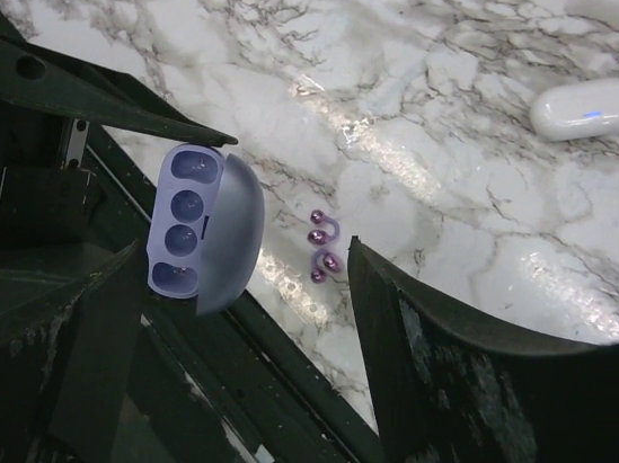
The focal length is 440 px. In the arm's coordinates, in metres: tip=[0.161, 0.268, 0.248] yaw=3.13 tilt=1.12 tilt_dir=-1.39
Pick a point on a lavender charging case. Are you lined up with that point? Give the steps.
Lavender charging case: pixel (208, 220)
Spot straight below the gripper: (360, 274)
Offset right in the picture ≈ -0.017 m
Offset up in the picture ≈ 0.013 m
Picture right, in the arm's axes = (cos(yaw), sin(yaw)) = (cos(3.13), sin(3.13)) = (-1.000, 0.012)
Picture up, in the arm's axes = (-sin(yaw), cos(yaw)) = (-0.012, -1.000)
Move = offset right · picture right + offset up · picture up = -0.017 · (-1.000, 0.012) + 0.013 · (-0.012, -1.000) = (0.017, -0.013) m
Goal = tip + move = (0.161, 0.268) + (0.017, -0.013) = (0.178, 0.255) m
Length of the move = √(0.017² + (-0.013)²) = 0.021 m
Lined up (within 0.02 m)? 0.021 ≥ 0.02, so no
